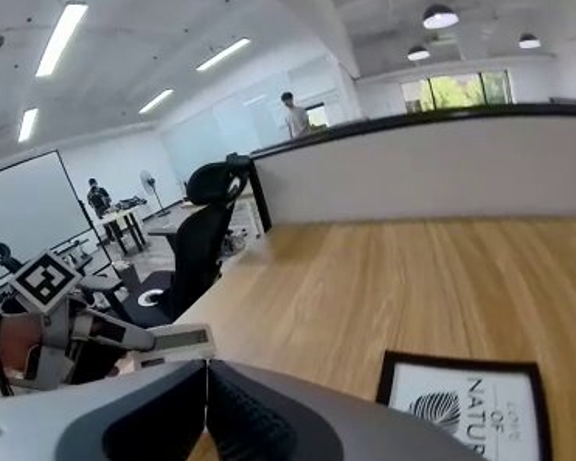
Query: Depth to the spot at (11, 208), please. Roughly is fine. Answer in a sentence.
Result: The distance between the lens and the spot at (11, 208) is 45in.
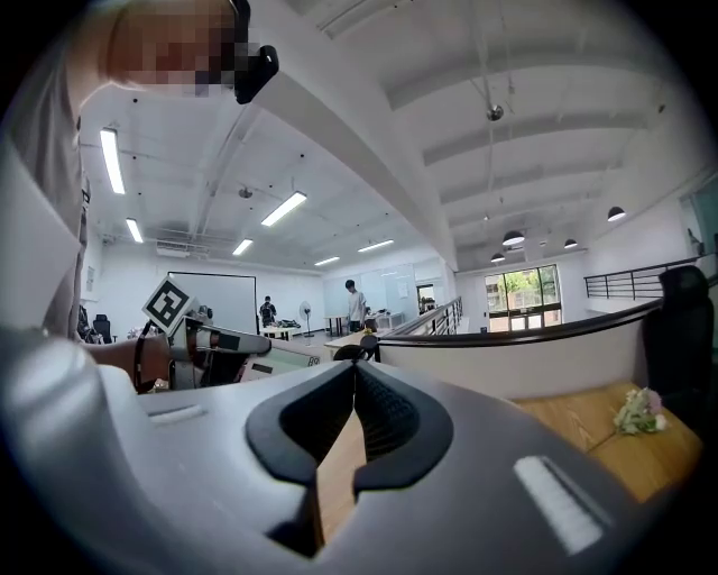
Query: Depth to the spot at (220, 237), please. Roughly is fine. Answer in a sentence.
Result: The distance between the lens and the spot at (220, 237) is 178in.
